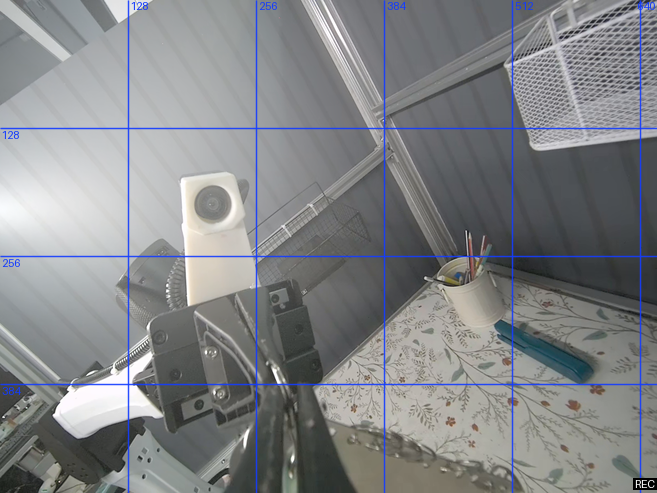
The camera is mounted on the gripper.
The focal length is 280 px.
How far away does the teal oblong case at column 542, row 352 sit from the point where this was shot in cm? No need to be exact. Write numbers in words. fifty-two centimetres
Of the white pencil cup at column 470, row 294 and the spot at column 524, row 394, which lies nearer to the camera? the spot at column 524, row 394
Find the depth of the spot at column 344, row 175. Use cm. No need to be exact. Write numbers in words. seventy-six centimetres
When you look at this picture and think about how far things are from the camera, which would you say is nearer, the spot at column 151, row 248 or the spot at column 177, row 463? the spot at column 151, row 248
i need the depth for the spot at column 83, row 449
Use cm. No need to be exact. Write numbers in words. thirty-three centimetres
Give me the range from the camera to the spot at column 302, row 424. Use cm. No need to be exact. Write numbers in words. seven centimetres
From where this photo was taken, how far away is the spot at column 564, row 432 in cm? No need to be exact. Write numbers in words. forty-six centimetres
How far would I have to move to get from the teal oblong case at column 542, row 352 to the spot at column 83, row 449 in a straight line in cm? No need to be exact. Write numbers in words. seventy-one centimetres
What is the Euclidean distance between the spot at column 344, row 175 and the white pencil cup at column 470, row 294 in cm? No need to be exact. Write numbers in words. forty centimetres
